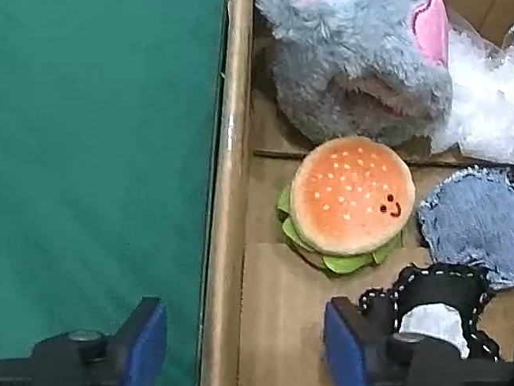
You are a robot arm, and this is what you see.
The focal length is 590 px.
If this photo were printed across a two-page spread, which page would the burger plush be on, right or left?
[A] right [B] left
A

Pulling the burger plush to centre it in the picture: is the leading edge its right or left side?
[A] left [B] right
A

